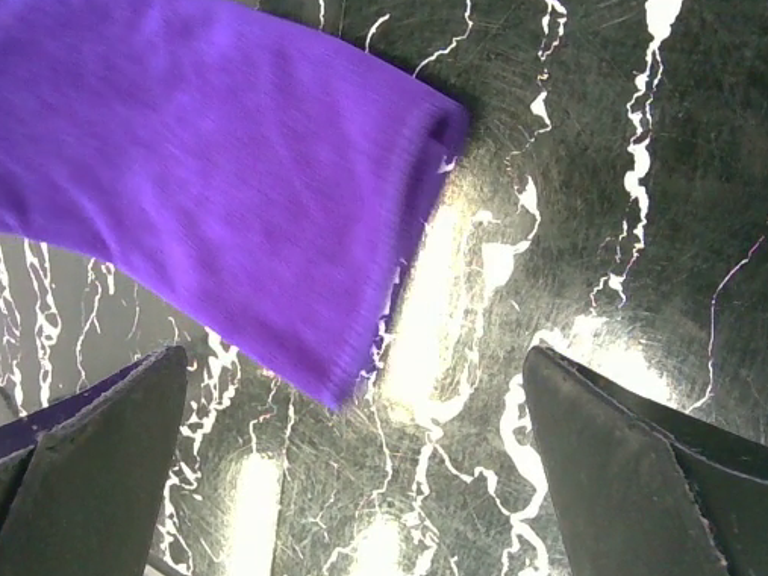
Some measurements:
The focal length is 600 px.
(1) The cloth at pixel (184, 137): left or right of the hand?
Solution: left
(2) What's the forward offset of the cloth at pixel (184, 137) from the fingertips along the tool axis (m)? A rough figure will do. Digits only.
Solution: 0.16
